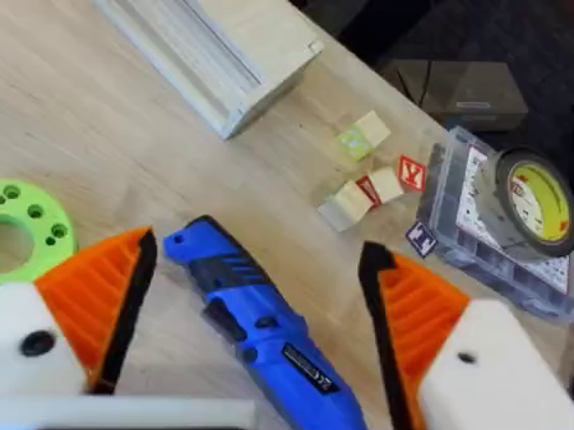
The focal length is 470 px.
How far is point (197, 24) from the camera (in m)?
0.377
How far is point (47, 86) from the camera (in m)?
0.350
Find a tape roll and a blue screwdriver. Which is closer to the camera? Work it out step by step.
Tape roll: at (504, 211), depth ~ 42.2 cm
Blue screwdriver: at (268, 338), depth ~ 31.5 cm
Depths: 31.5 < 42.2
Closer to the camera: blue screwdriver
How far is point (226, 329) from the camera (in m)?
0.321
